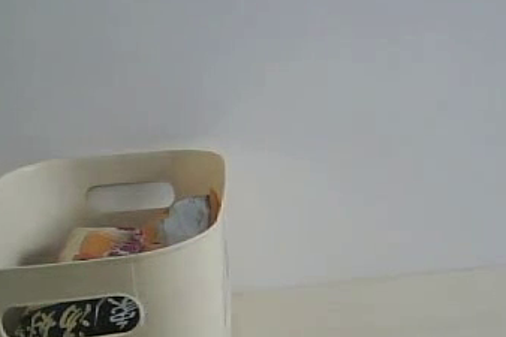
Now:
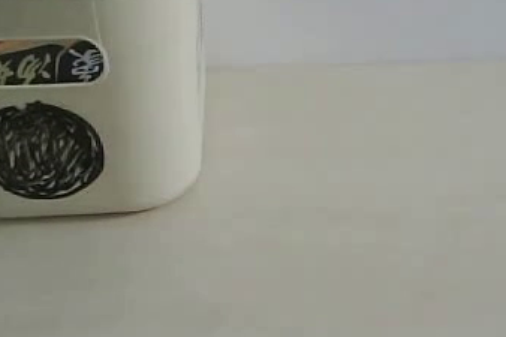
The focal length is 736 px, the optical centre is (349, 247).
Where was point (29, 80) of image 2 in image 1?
[70, 329]
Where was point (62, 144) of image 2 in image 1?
out of view
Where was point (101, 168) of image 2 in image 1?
out of view
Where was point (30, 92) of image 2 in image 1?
out of view
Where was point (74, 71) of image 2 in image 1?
[112, 318]
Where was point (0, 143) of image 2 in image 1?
out of view
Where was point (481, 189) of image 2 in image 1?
out of view
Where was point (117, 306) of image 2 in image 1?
out of view
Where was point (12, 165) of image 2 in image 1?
out of view
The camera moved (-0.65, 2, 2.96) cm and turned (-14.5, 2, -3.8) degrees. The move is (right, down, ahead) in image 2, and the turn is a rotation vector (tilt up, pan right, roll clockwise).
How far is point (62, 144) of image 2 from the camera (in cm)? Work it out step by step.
In image 1: out of view, so can't triangulate
Estimated depth ≈ 42.5 cm
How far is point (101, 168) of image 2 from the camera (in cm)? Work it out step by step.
In image 1: out of view, so can't triangulate
Estimated depth ≈ 44.0 cm
